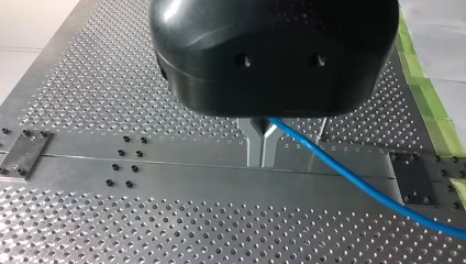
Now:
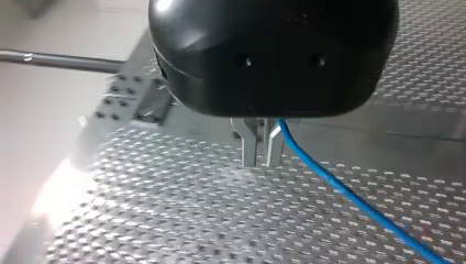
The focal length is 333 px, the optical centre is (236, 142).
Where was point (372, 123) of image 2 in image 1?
[234, 164]
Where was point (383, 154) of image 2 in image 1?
[242, 191]
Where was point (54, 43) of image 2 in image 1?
out of view
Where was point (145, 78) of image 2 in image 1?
[14, 130]
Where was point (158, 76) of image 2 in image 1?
[30, 126]
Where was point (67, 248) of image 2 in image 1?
out of view
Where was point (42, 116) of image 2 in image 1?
out of view
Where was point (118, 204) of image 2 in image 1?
out of view
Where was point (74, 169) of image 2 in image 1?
out of view
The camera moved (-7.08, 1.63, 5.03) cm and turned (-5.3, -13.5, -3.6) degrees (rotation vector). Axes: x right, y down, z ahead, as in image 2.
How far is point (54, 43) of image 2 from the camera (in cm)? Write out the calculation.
In image 1: out of view, so can't triangulate
Estimated depth ≈ 189.8 cm
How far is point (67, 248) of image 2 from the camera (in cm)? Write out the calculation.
In image 1: out of view, so can't triangulate
Estimated depth ≈ 42.9 cm
